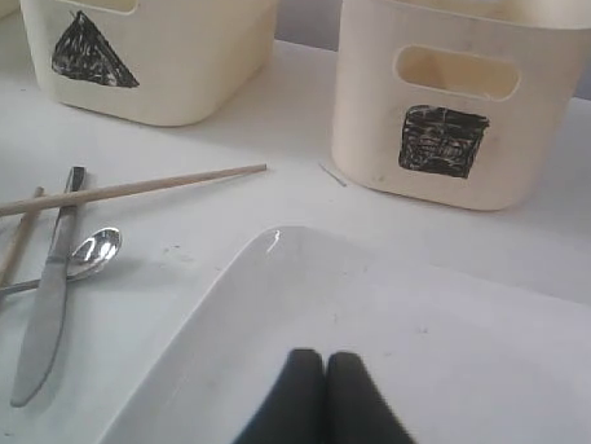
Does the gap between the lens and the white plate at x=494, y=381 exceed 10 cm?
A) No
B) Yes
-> B)
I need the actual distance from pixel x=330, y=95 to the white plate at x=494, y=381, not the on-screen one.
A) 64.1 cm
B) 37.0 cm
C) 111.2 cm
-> B)
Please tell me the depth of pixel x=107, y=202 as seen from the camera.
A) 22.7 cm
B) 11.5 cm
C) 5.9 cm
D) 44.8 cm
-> D)
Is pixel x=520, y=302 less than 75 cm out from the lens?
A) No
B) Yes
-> B)
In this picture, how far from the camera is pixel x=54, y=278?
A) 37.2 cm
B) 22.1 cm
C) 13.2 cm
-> A)
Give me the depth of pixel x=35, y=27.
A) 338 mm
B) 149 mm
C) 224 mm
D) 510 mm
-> D)
